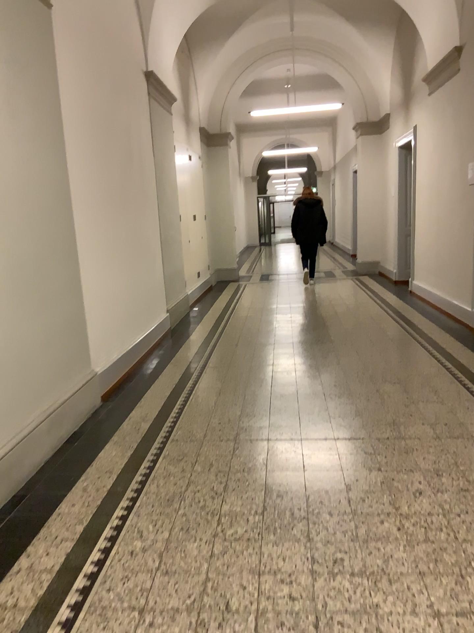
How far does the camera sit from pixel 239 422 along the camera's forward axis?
3.44m

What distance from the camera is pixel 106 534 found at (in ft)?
7.55

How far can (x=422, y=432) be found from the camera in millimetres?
3188

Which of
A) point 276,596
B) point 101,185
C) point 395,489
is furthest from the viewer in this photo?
point 101,185

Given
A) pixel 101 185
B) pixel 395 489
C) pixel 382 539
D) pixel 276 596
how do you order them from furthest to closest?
pixel 101 185, pixel 395 489, pixel 382 539, pixel 276 596

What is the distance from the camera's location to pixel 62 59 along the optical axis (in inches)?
150

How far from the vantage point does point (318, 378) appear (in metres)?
4.30

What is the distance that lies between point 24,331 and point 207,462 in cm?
125

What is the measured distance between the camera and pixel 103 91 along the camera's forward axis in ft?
14.2

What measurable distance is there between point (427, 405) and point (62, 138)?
3.12 m

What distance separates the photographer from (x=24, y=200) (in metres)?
2.99

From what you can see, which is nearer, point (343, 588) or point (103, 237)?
point (343, 588)

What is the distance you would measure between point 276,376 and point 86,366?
153cm

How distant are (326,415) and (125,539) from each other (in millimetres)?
1681

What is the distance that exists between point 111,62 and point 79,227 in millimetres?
1581

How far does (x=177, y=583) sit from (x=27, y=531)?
798mm

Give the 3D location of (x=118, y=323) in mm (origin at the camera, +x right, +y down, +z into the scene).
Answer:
(-1044, 128, 4672)

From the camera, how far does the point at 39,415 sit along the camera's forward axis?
305 cm

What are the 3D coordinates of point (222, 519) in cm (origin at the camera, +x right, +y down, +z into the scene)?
(-6, 94, 236)

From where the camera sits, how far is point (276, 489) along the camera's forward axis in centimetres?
260

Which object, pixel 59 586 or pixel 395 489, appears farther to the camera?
pixel 395 489

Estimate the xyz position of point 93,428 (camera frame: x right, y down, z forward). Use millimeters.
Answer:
(-936, 777, 3461)
